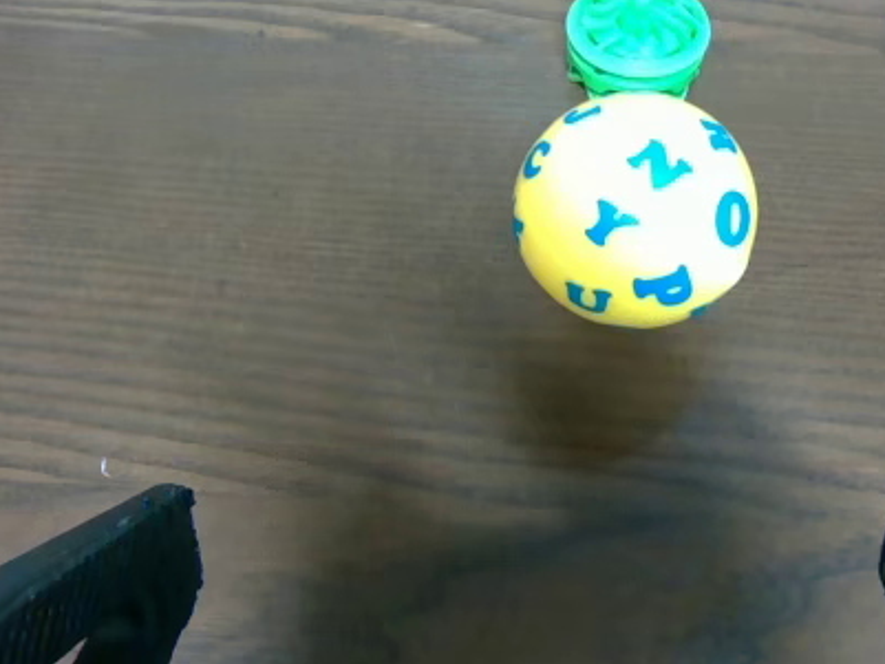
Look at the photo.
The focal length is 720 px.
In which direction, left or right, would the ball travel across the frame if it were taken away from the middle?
Right.

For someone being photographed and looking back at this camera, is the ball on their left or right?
Left.

